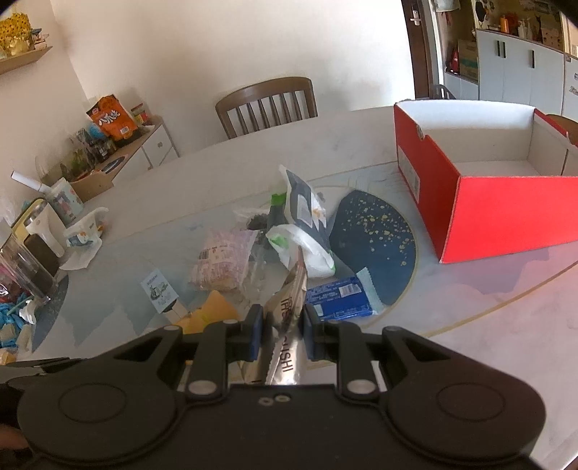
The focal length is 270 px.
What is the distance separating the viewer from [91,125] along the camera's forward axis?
94.5 centimetres

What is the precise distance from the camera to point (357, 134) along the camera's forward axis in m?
0.505

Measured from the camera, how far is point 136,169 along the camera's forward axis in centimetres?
87.2

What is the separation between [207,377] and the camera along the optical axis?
6.1cm

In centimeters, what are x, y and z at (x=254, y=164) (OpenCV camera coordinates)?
(-5.5, -16.2, 51.2)

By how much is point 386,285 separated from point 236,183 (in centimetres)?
33.0

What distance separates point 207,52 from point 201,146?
19.54 inches

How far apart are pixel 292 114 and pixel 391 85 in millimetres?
538

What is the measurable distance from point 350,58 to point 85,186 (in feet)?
4.013

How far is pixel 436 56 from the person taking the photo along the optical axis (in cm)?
202.8

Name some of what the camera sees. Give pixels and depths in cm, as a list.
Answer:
- blue packet [339, 296]: 24.5 cm
- silver foil snack packet [289, 310]: 12.4 cm
- wooden chair [267, 105]: 115.1 cm
- open red shoe box [487, 188]: 17.4 cm

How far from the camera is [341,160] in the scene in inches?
17.44

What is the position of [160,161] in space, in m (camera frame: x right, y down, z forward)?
(-0.545, -0.385, 1.076)

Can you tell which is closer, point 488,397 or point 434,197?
point 488,397

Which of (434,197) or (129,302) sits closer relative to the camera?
(434,197)

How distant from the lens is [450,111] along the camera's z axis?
30.4 cm

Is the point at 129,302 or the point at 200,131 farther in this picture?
the point at 200,131

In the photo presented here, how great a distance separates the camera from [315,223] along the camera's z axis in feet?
0.865
